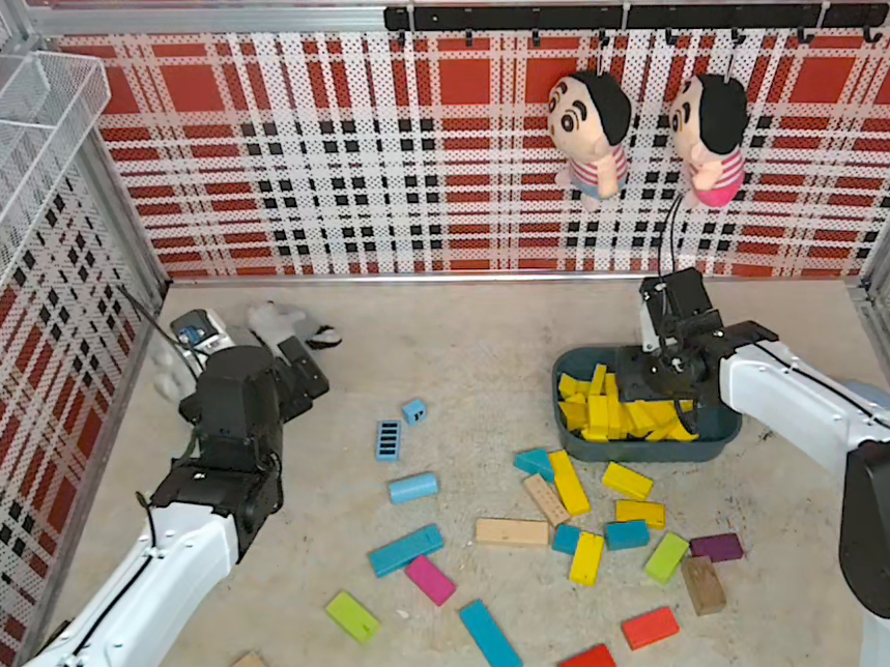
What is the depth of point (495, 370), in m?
1.127
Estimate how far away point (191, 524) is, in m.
0.566
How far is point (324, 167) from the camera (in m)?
1.121
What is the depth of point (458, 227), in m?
1.232
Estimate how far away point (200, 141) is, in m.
1.077
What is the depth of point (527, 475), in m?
0.998
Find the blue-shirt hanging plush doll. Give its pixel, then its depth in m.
(589, 113), 0.924 m
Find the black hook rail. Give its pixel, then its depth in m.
(399, 21), 0.897 m
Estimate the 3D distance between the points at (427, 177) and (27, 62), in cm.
52.0
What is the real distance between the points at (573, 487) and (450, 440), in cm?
18.2
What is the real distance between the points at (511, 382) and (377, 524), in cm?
28.5
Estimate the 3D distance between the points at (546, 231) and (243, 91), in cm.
49.9
